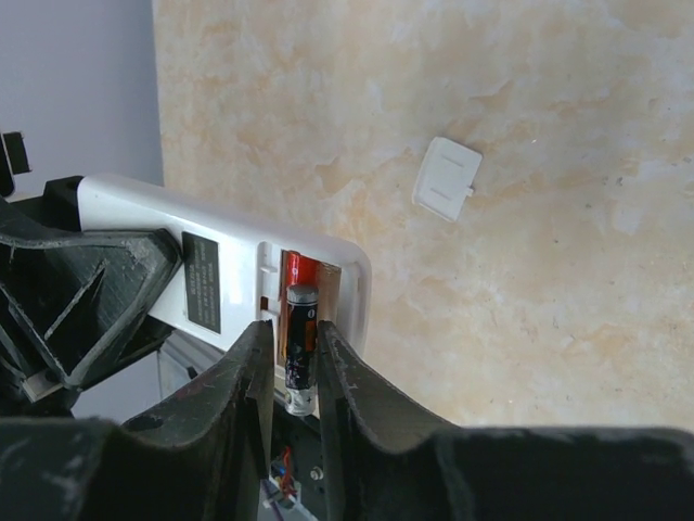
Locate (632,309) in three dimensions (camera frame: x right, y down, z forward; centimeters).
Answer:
(15.0, 2.6, 26.0)

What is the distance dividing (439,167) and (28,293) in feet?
0.82

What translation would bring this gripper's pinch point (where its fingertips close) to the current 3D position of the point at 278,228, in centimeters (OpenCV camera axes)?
(-0.6, -3.2, 0.4)

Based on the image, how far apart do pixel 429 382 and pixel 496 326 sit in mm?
77

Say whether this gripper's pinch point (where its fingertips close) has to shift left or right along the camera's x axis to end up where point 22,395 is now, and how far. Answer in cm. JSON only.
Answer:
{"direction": "left", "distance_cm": 16.4}

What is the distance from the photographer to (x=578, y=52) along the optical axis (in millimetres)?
255

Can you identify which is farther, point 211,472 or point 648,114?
point 648,114

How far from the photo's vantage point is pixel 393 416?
7.6cm

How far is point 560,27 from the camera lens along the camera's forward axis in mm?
258

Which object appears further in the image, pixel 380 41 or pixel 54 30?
pixel 54 30

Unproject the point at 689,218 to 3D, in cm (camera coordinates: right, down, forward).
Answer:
(16.2, -2.0, 23.6)

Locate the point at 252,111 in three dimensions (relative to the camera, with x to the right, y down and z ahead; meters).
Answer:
(-0.094, -0.146, 0.455)

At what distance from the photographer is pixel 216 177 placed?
0.52m

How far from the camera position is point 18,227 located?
194mm

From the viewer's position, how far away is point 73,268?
0.600 ft

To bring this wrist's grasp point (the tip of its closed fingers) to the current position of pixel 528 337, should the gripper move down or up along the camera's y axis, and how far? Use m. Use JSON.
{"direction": "down", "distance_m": 0.026}

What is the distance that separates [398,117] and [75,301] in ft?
0.81

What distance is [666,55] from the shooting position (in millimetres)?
230

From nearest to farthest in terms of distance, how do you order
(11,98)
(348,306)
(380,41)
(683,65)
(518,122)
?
(348,306) < (683,65) < (518,122) < (380,41) < (11,98)

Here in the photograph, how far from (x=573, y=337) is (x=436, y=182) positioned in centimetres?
12.8

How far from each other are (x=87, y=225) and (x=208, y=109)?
1.168ft

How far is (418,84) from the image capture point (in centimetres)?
32.3

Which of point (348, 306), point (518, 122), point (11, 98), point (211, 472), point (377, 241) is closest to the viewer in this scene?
point (211, 472)

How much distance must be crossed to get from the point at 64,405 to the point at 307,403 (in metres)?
0.20

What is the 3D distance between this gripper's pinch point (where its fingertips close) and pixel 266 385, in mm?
49

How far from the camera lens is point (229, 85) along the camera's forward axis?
1.553ft

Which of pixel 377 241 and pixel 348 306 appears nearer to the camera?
pixel 348 306
